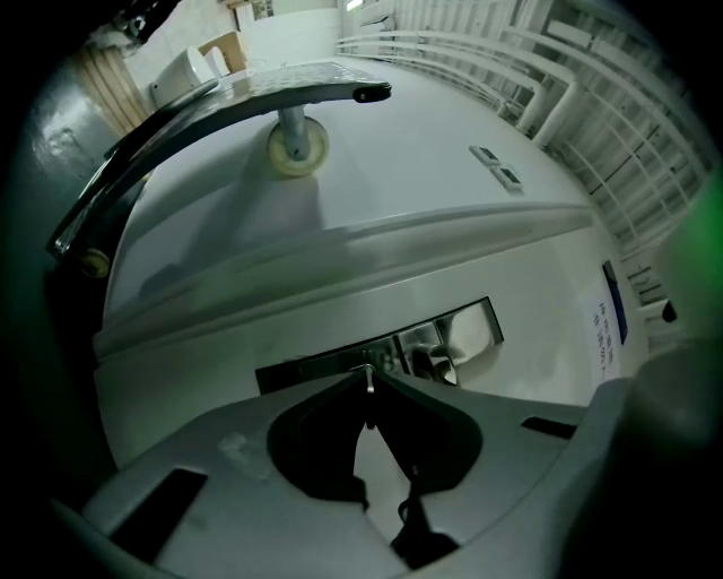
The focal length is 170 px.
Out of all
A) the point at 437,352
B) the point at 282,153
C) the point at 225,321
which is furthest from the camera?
the point at 282,153

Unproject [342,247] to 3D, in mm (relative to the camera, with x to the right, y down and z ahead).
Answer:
(-31, -61, 244)

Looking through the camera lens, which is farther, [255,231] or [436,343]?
[255,231]

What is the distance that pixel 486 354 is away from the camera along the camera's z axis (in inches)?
7.71

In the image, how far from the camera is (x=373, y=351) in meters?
0.184

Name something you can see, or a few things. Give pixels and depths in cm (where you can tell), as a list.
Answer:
- lock plate (463, 334): 19.4 cm
- thin metal key (369, 389)

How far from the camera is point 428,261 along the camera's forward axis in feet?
0.782

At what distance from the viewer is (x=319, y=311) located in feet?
0.680

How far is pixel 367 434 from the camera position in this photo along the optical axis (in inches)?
6.66

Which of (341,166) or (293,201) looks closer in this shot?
(293,201)

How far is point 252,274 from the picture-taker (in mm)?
229

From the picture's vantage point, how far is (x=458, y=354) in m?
0.186

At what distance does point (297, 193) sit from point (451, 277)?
1.036 feet

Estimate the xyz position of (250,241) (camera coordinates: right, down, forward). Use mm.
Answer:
(-201, -83, 263)

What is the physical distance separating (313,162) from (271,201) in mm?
118

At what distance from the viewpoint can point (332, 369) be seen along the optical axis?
7.02 inches

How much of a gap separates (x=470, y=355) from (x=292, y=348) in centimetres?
22.1

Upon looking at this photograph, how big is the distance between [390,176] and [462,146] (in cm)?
32.1
